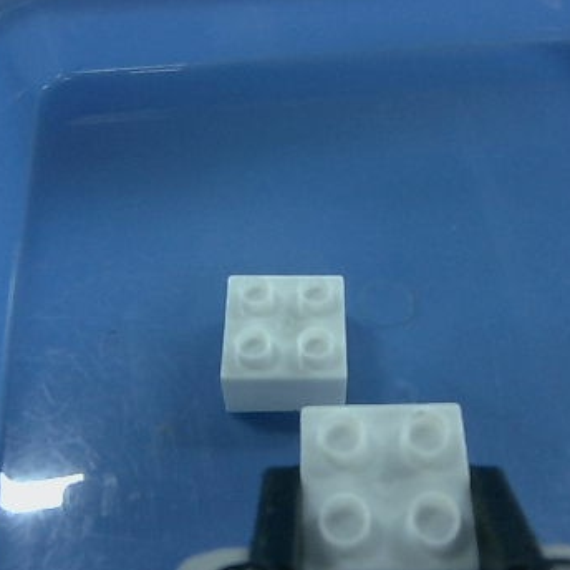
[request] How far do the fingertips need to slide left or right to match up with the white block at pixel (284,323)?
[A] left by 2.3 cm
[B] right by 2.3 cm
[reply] A
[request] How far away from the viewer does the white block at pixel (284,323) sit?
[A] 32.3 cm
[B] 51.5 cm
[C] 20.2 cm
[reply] C
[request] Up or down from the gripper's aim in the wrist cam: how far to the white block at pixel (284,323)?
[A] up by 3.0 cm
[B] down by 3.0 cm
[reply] A
